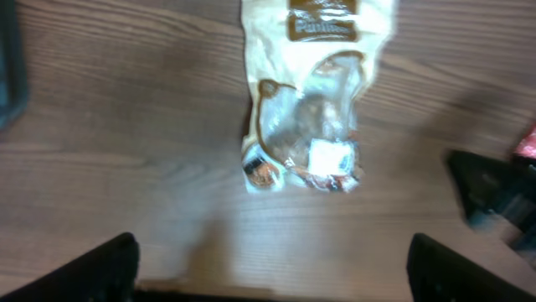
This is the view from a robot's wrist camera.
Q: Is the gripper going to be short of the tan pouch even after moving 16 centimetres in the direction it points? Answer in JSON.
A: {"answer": true}
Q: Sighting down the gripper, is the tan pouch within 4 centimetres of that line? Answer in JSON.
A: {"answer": false}
